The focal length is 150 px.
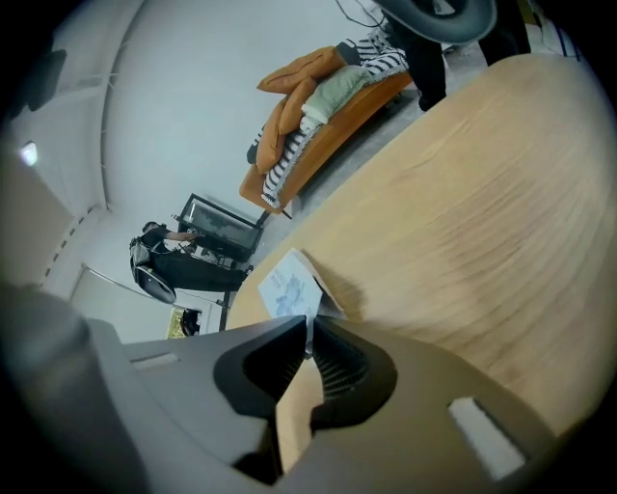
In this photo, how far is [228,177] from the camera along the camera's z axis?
1471mm

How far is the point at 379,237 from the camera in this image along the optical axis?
112 millimetres

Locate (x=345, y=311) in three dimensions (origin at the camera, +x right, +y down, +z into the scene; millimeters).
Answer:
(29, 60, 121)

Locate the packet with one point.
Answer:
[288,285]

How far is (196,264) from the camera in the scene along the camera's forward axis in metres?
1.191

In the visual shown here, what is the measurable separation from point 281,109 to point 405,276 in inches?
48.33

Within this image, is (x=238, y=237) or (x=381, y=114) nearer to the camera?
(x=381, y=114)

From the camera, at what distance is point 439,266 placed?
0.072 m

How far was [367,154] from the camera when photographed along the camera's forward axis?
85.2 cm

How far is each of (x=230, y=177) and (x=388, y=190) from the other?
1.850 meters

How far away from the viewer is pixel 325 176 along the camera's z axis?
1.169m

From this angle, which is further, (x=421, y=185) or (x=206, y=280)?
(x=206, y=280)

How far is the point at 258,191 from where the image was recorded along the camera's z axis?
1089 millimetres

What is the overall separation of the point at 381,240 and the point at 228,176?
186.9 cm

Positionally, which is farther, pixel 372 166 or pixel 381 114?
pixel 381 114

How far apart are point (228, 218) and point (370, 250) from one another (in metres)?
1.970

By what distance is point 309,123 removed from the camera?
2.454 feet

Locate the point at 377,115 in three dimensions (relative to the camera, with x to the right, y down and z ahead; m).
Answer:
(0.537, -1.072, 0.926)
